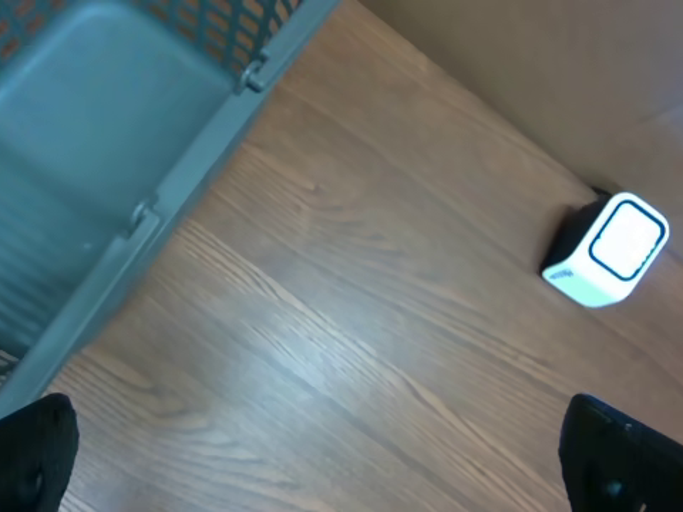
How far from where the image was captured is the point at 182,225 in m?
0.498

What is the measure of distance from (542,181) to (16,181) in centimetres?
64.3

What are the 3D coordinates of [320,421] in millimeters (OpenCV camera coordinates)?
(-23, 180, 501)

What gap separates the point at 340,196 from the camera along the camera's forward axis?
1.840ft

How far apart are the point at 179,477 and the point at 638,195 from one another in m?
0.670

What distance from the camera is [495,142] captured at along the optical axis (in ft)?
2.120

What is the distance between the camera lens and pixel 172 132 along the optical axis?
50.1 centimetres

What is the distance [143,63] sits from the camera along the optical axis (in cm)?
50.6

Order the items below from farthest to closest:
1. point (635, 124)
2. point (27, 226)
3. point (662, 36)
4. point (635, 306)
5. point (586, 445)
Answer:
point (635, 306) → point (635, 124) → point (662, 36) → point (27, 226) → point (586, 445)

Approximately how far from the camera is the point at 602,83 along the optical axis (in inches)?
21.75

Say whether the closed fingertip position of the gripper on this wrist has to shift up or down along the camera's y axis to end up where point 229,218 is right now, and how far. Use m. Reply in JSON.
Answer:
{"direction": "up", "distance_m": 0.077}

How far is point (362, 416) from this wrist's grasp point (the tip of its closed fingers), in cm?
44.7

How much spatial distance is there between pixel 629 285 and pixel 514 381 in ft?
0.597

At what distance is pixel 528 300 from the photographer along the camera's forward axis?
0.612m

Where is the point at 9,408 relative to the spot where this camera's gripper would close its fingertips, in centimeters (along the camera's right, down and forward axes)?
(-13.9, 3.3, 9.7)

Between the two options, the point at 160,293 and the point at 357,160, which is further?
the point at 357,160

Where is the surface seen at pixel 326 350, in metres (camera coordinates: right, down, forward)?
(-0.018, 0.106, 0.519)

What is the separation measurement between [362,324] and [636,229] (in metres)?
0.352

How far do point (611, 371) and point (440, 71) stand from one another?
0.462 metres

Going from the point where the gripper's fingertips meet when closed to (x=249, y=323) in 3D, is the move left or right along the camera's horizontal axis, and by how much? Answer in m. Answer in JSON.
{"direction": "left", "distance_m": 0.093}

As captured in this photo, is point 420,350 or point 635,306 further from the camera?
point 635,306

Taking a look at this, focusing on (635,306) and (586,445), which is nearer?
(586,445)

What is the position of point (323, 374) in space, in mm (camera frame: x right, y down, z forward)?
(-21, 132, 513)

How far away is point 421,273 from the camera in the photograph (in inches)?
22.57

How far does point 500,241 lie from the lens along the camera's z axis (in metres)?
0.617

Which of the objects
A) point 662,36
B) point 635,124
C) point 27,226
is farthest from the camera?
point 635,124

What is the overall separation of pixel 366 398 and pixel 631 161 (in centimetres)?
45.4
